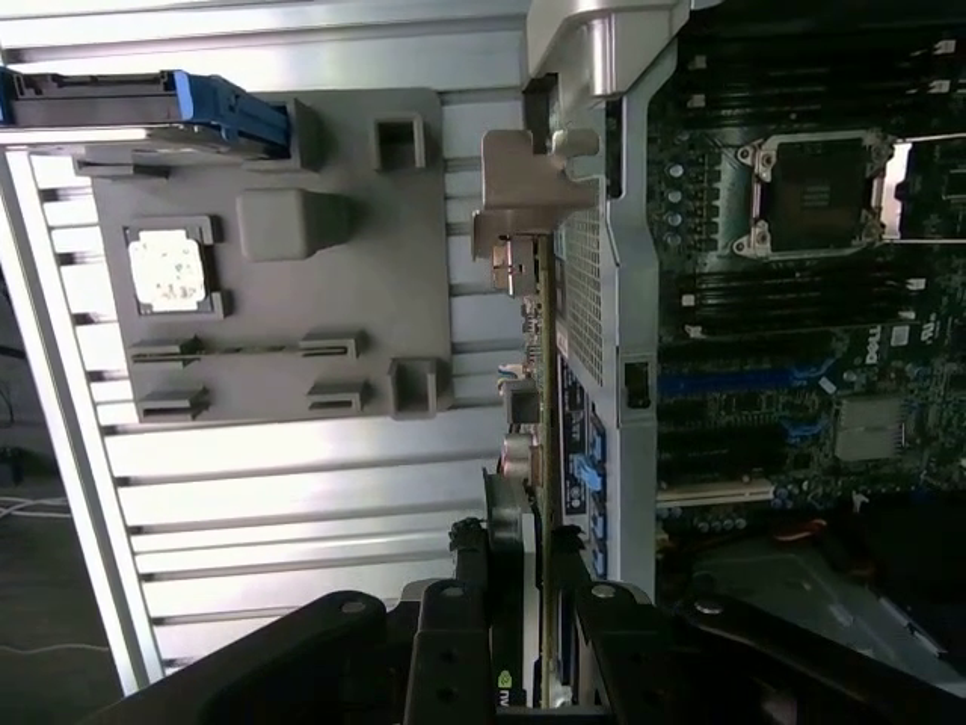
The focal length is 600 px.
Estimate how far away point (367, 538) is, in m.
0.444
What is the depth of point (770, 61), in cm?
34.5
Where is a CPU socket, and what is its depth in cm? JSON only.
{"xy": [817, 182], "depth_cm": 36.6}
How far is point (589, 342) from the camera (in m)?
0.291
